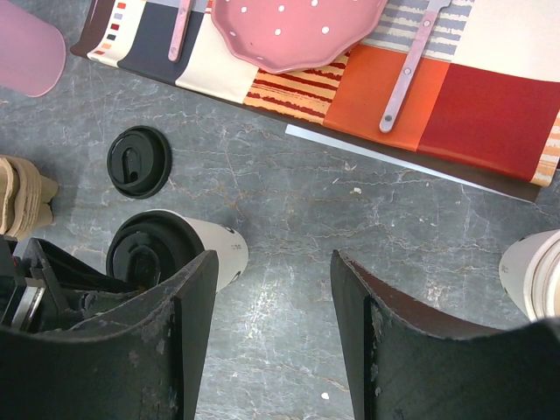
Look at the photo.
From this vantage point, how far off is pixel [491, 173]? -> Along the camera's viewing axis, pixel [491, 173] is 292mm out.
Camera-to-pixel [98, 197] range? -> The range from the camera to pixel [98, 197] is 442mm.
Give me the direct distance from pixel [499, 185] to pixel [353, 81]. -> distance from pixel [499, 185] to pixel [353, 81] is roughly 163mm
farther from camera: pixel [499, 185] or pixel [231, 97]? -> Given pixel [499, 185] and pixel [231, 97], the farther one from the lens is pixel [231, 97].
From where this photo was taken, how far away is pixel [239, 214]? -> By my estimate, pixel [239, 214] is 374mm from the camera.
Depth reading at pixel [353, 81]? -> Pixel [353, 81] sits 335mm from the camera.
